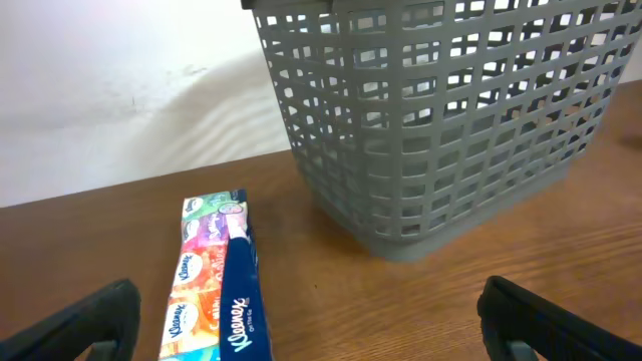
1. Seen in the photo, is the basket at (x=444, y=94) positioned left or right of the tissue box at (x=215, y=330)?
A: left
B: right
B
2. Would the gripper's fingertips pass the basket at (x=444, y=94) on a forward move of 0.1m?
A: No
B: Yes
A
3. Moving the basket at (x=444, y=94) toward the tissue box at (x=215, y=330): up or down, as seen in the picture?
A: up
B: down
B
